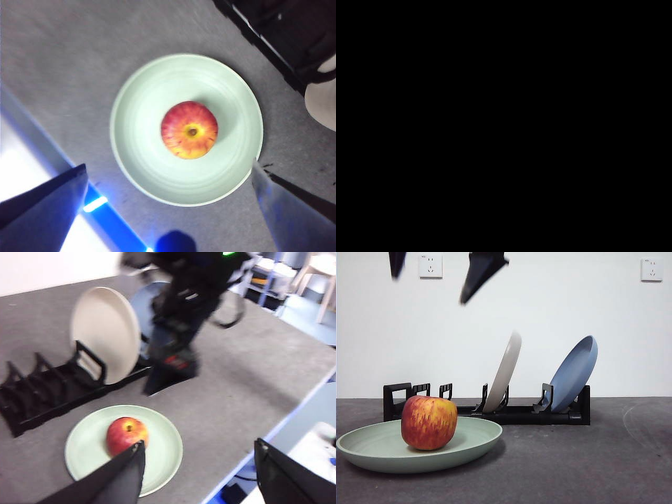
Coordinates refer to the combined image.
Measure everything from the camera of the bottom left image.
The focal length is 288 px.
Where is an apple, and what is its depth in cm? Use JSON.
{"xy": [126, 435], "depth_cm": 48.7}
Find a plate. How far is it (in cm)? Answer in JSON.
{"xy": [160, 451], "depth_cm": 54.7}
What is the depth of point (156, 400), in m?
0.651
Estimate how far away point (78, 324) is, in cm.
64.7
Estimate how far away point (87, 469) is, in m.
0.492
